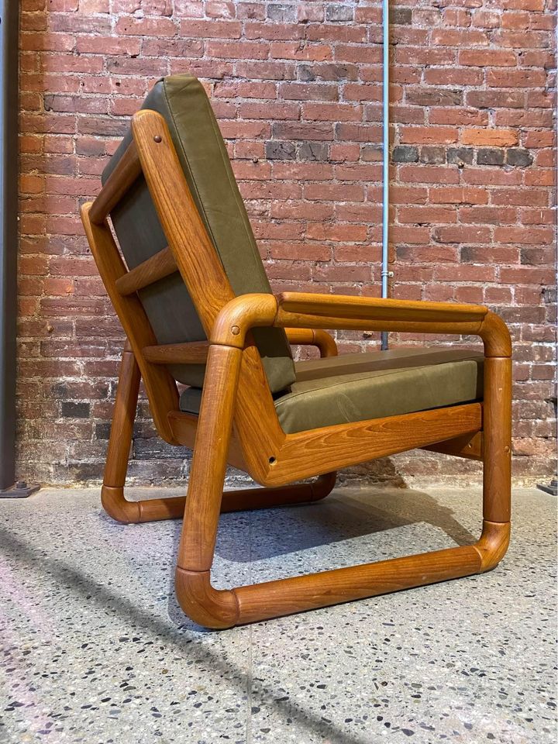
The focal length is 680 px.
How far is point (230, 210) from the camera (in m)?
1.170
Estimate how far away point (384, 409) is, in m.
1.308
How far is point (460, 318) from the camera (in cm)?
133.9
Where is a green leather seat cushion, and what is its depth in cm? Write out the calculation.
Position in the image: (218, 225)
Opposite edges: (164, 79), (273, 390)
Apparent size = sqrt((273 - 164)^2 + (390 - 79)^2) = 330 px
Actual size ≈ 57.2 cm
Distance from the camera = focal length * actual size / apparent size = 680 * 57.2 / 330 = 117.9 cm
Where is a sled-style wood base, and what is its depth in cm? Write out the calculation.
Position in the image: (335, 582)
Opposite edges: (184, 610), (505, 549)
Apparent size = sqrt((505 - 184)^2 + (610 - 549)^2) = 327 px
Actual size ≈ 59.5 cm
Distance from the camera = focal length * actual size / apparent size = 680 * 59.5 / 327 = 123.7 cm
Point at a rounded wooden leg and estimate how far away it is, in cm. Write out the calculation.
Position in the image: (497, 462)
Opposite edges: (492, 567), (498, 356)
Apparent size = sqrt((498 - 492)^2 + (567 - 356)^2) = 211 px
Actual size ≈ 43.0 cm
Distance from the camera = focal length * actual size / apparent size = 680 * 43.0 / 211 = 138.6 cm
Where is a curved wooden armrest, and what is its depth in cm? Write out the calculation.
Position in the image: (356, 318)
Opposite edges: (219, 313), (505, 325)
Apparent size = sqrt((505 - 219)^2 + (325 - 313)^2) = 286 px
Actual size ≈ 51.4 cm
Distance from the camera = focal length * actual size / apparent size = 680 * 51.4 / 286 = 122.2 cm
